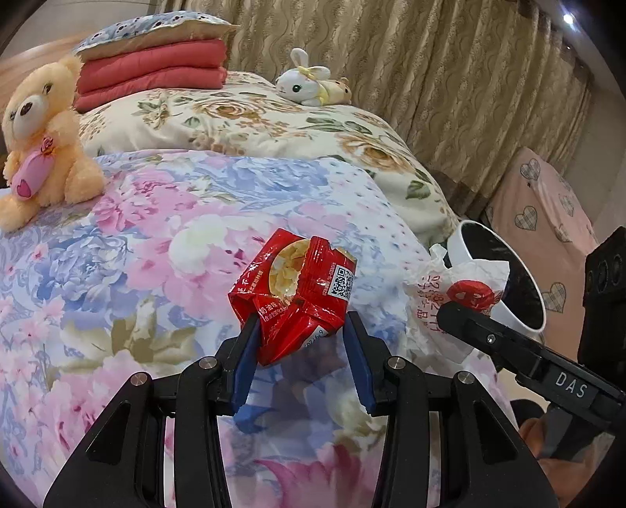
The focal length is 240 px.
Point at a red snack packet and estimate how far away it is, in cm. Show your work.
Pixel: (296, 283)
Endpoints: (236, 314), (353, 258)
Size in the image = sqrt((353 - 236)**2 + (314 - 258)**2) = 130 px
Actual size ~ 7.0 cm
Depth = focal length * actual size / size in the image = 240 * 7.0 / 130 = 12.9 cm
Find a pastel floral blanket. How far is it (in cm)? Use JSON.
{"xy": [114, 286], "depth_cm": 15.3}
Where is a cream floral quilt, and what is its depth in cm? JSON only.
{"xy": [242, 118], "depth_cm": 45.1}
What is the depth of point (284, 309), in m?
0.114
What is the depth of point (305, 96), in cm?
64.6
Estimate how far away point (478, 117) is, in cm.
111.5
